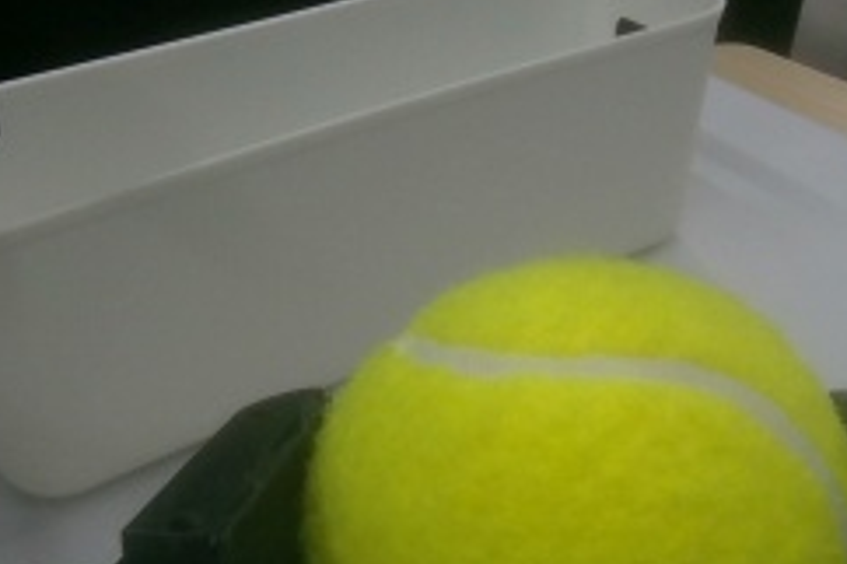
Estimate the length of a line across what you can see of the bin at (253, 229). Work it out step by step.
Physical size ≈ 12.9 cm
Edge pixels: (234, 31), (324, 383)
Apparent size = √((324 − 234)² + (383 − 31)²) = 363 px
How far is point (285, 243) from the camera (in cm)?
22.1
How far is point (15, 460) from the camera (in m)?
0.218
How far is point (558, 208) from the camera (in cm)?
27.3
